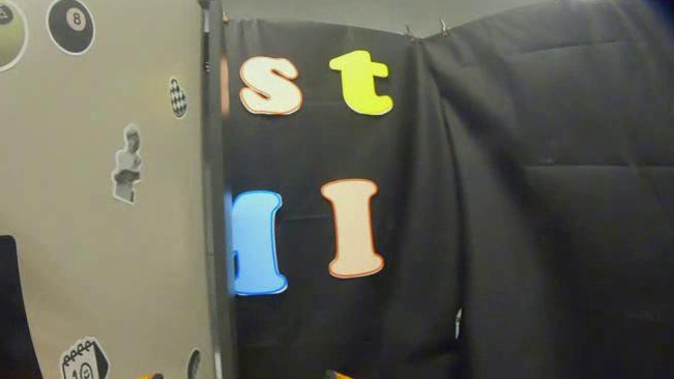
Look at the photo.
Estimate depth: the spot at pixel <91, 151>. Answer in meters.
Approximately 0.151 m.

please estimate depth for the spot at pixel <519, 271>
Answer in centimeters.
It's roughly 80.1 cm from the lens.

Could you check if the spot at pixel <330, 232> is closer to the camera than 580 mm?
no

